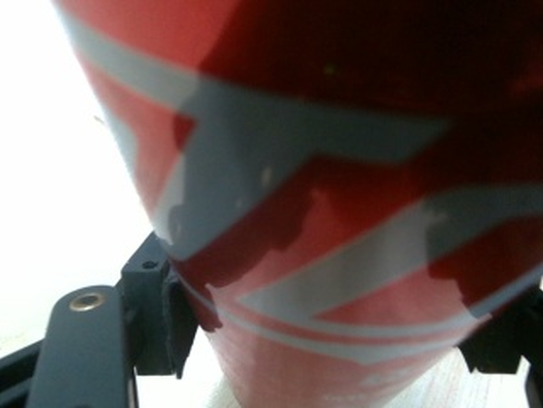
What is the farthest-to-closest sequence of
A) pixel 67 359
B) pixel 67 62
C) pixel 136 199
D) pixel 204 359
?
pixel 67 62
pixel 136 199
pixel 204 359
pixel 67 359

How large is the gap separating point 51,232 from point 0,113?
0.102 m

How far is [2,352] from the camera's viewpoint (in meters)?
0.136

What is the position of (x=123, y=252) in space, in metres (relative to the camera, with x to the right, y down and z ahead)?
(-0.067, 0.022, 0.168)

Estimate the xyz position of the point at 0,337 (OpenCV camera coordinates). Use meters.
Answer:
(-0.102, 0.050, 0.140)

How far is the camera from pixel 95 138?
8.44 inches

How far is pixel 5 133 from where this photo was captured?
21.0 cm

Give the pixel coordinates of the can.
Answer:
(360, 196)

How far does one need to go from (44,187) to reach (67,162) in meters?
0.020

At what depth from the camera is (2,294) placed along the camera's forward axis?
0.150 metres

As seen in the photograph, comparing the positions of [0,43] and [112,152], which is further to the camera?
[0,43]

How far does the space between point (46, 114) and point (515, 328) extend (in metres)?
0.251

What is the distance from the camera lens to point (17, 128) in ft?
0.700

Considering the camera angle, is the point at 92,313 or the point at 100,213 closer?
the point at 92,313

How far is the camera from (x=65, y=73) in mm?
252

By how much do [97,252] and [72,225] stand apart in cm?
2.1

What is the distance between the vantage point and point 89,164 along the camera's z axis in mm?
201

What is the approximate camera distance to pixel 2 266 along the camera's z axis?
15.8 cm
